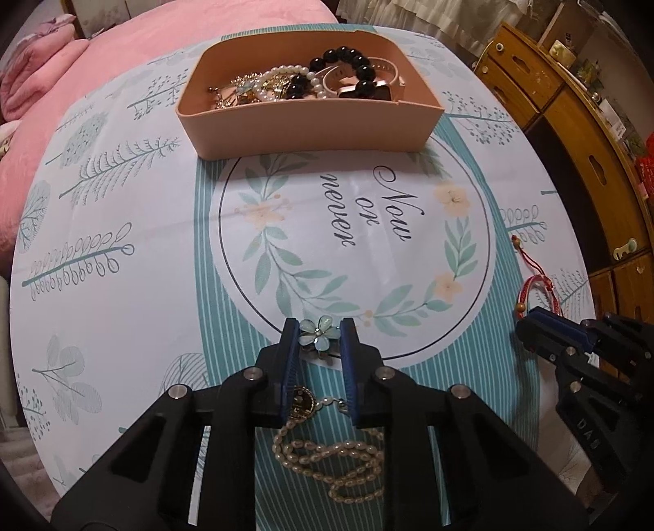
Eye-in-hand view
What depth does the camera see the bench at <123, 212> at? [cm] Digits only. -> 14.7
What's the distance to the pink box at <310, 110> from the camera position? [cm] Digits only. -> 13.4
How far apart, point to point, are the flower brooch at <319, 335> and the pink box at <310, 110>? [cm] Digits only. -> 13.0
Tell me how far it is between the surface at <489, 309> and the bench at <123, 212>. [cm] Digits only. -> 27.8
ok so the surface at <447, 114> and the flower brooch at <319, 335>, which one is further away from the camera in this shot -> surface at <447, 114>
Of the two, the surface at <489, 309> and the surface at <198, 362>, which is closest to the camera? -> surface at <198, 362>
Would you say the surface at <265, 434> is behind the surface at <256, 233>, depth-wise, from the camera's view? Write 1 for yes and 0 for no. -> 0
does the surface at <423, 380> exceed 8 centimetres in distance from the camera
Write 1 for yes and 0 for no. -> 1
